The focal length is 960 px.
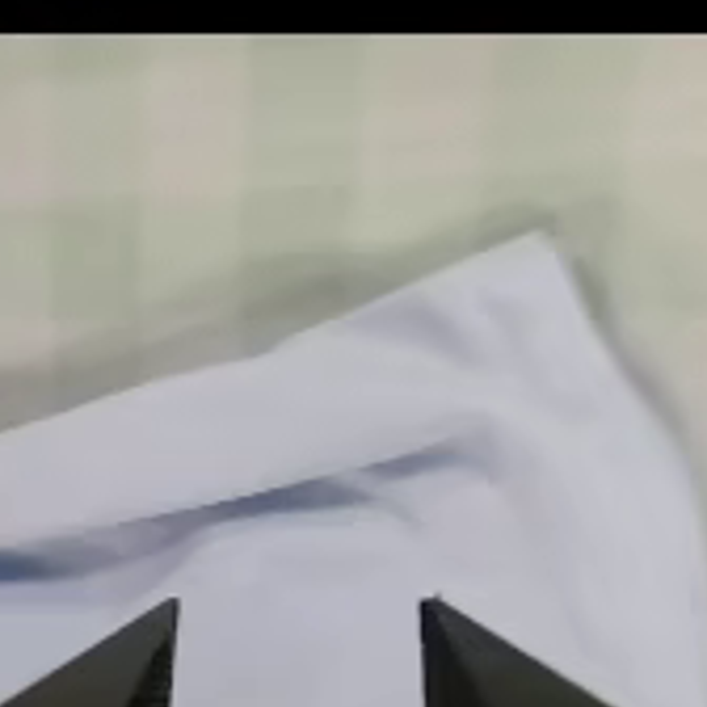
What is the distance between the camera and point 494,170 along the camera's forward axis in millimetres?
282

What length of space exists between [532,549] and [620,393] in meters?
0.05

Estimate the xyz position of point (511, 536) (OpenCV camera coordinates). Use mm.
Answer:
(47, 55, 288)

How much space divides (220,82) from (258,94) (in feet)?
0.04

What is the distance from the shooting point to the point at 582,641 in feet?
0.93

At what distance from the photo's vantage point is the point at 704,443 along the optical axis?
0.872 ft

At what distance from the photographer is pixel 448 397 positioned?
0.939 ft

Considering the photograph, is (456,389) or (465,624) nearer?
(465,624)

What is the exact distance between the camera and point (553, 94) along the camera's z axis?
27.5 centimetres

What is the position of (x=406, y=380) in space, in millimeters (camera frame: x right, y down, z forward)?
(16, 8, 288)

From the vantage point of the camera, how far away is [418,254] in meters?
0.29

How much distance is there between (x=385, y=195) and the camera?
293 millimetres

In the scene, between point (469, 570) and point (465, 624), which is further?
point (469, 570)

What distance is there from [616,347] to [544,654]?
0.308ft

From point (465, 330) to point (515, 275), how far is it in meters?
0.02

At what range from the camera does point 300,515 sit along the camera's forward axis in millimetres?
305

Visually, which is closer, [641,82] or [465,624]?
[465,624]

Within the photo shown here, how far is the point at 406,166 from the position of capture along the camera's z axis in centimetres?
29.0

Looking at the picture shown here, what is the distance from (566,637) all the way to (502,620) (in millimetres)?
19

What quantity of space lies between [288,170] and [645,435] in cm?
13.2

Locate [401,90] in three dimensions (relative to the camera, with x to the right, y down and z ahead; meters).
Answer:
(0.014, -0.076, 0.289)
